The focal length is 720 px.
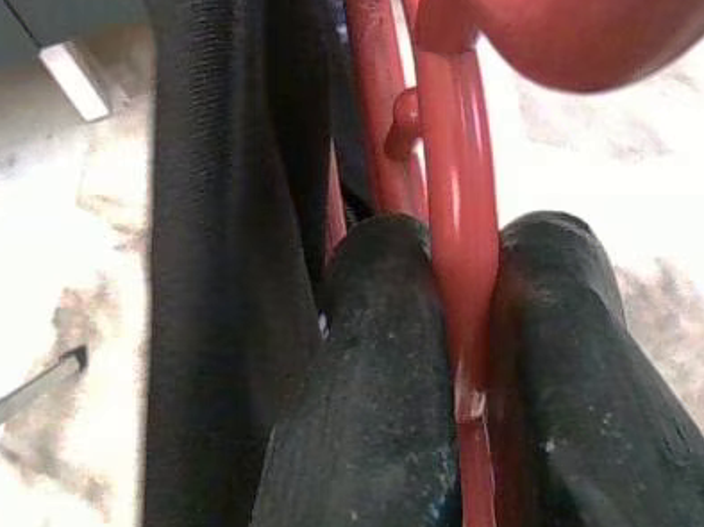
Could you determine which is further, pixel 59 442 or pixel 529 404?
pixel 59 442

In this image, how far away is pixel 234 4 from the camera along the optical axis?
95 mm

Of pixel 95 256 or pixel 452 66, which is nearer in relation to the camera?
pixel 452 66

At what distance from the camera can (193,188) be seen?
0.300ft

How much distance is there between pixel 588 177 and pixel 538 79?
2.894 feet

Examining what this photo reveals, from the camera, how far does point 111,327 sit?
89.7 cm

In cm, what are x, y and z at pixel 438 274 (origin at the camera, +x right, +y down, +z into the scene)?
(1.0, 0.1, 8.2)

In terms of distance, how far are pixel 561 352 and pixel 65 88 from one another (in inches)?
41.84

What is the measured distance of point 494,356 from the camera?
7.9cm

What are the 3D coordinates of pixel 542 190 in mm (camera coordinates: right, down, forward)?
(245, -94, 893)

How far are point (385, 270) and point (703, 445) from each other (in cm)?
3.5

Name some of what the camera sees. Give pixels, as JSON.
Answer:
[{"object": "glossy red hanger", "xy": [449, 136]}]

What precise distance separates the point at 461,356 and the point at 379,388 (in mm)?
24

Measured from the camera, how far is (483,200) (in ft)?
0.265

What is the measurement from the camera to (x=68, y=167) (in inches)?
40.86

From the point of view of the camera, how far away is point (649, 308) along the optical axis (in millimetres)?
798

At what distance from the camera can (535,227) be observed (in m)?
0.084

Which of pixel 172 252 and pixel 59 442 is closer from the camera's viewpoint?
pixel 172 252
